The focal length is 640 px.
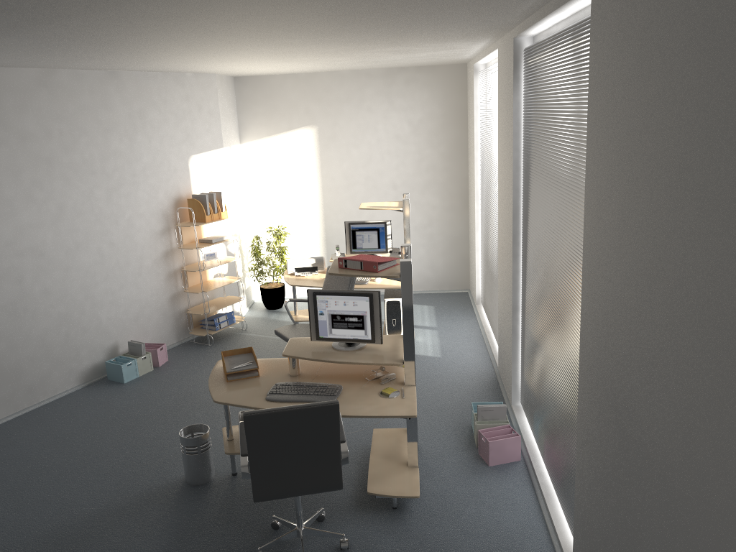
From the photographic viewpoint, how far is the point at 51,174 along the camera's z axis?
5.81 metres

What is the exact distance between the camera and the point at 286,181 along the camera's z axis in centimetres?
855

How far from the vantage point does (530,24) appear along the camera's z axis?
12.9 ft

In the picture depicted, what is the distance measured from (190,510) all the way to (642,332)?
3190mm

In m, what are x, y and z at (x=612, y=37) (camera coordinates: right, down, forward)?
(0.92, -0.90, 2.40)

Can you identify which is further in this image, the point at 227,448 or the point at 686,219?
the point at 227,448

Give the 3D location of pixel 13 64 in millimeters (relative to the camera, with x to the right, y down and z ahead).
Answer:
(-2875, -1716, 5166)

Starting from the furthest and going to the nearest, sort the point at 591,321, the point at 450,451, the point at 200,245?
the point at 200,245 → the point at 450,451 → the point at 591,321

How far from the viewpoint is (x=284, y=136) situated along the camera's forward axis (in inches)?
331

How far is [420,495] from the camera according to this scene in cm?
421

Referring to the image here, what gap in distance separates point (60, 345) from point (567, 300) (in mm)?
4753

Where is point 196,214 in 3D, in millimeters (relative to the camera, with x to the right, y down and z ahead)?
(-1900, -681, 7065)

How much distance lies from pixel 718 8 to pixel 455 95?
6.76m

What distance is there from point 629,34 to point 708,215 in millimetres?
873

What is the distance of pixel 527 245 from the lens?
470 centimetres

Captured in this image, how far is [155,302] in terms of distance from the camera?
6980 mm

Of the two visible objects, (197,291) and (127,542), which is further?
(197,291)

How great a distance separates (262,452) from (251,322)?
474cm

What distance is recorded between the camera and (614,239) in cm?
246

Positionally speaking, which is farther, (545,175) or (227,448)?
(227,448)

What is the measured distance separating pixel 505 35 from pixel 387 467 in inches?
132

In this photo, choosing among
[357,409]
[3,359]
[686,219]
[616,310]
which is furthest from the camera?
[3,359]

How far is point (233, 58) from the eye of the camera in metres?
5.69
